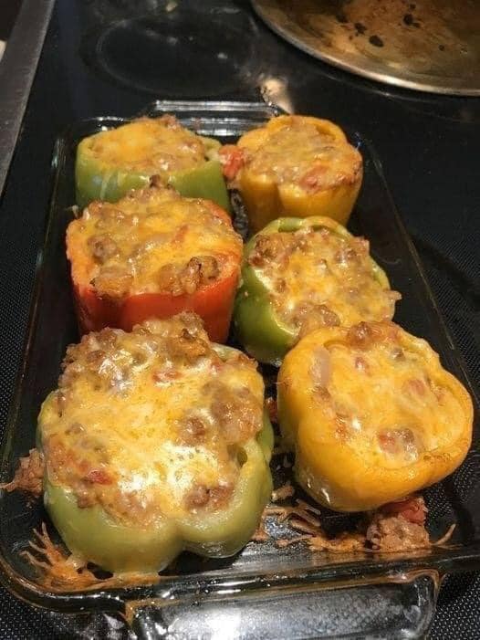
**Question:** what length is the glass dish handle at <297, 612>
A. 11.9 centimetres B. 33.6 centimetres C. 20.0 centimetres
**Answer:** A

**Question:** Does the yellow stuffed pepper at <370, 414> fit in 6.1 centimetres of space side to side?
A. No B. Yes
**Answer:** A

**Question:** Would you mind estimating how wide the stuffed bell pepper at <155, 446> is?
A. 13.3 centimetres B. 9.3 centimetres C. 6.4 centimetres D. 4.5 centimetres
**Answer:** B

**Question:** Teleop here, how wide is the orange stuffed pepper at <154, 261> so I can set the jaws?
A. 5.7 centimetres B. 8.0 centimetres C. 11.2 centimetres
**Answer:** B

